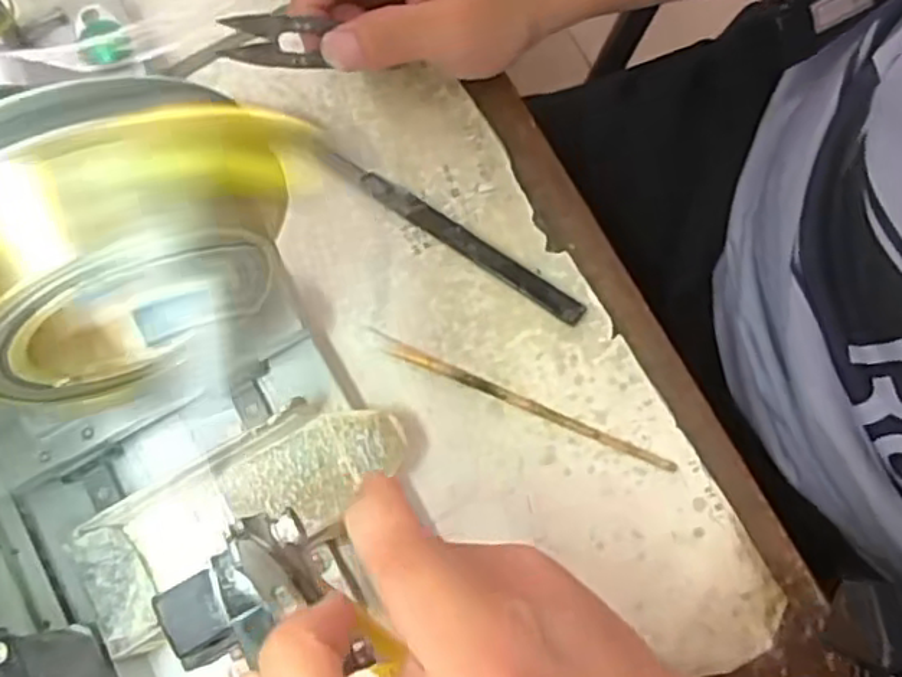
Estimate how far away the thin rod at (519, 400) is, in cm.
38.2
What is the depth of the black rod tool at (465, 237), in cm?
40.2
